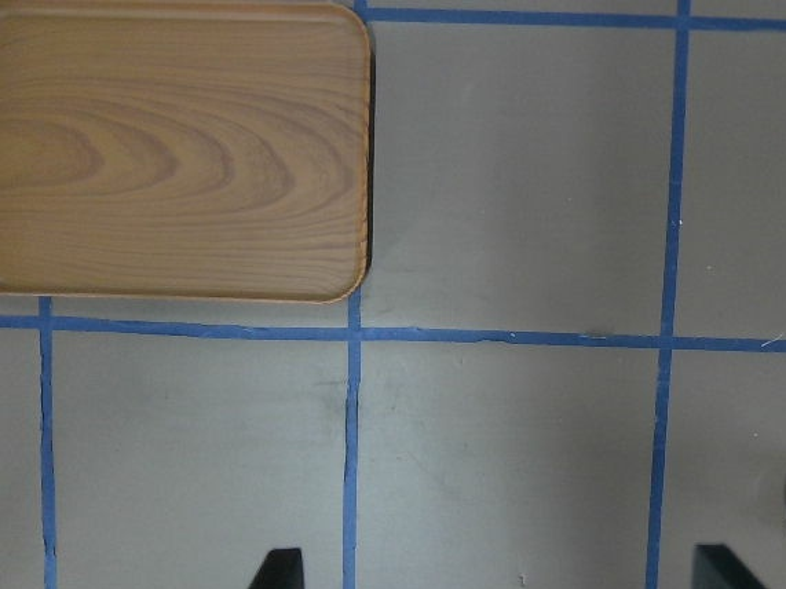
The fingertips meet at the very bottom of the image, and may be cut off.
- For the next grasp on the tray at pixel column 185, row 141, shift left or shift right?
a) right
b) left
- b)
- What is the remaining forward travel for the fingers to reach the tray at pixel column 185, row 141?
a) 345 mm
b) 196 mm
- a)
